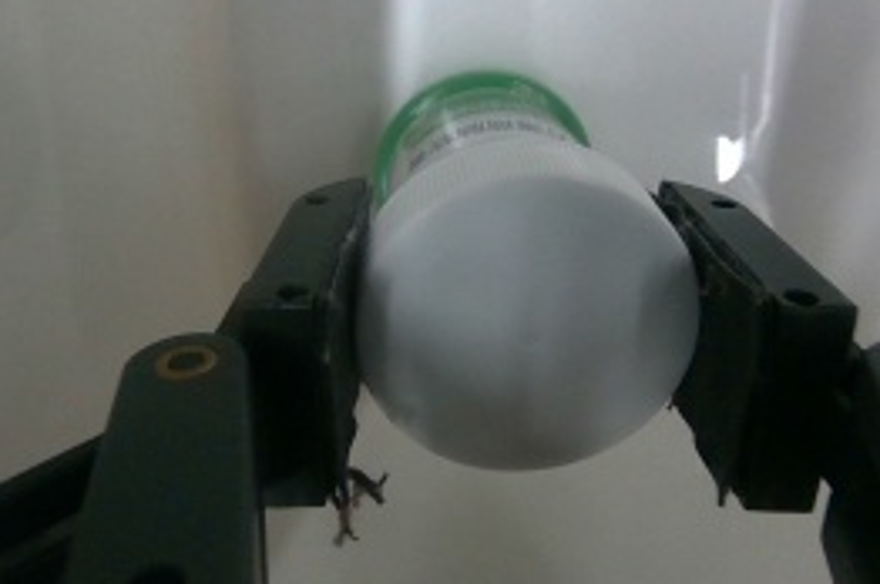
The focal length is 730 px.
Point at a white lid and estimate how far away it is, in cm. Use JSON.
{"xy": [525, 333], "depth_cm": 8.2}
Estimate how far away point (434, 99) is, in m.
0.143
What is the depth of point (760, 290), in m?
0.075
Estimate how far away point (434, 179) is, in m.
0.084
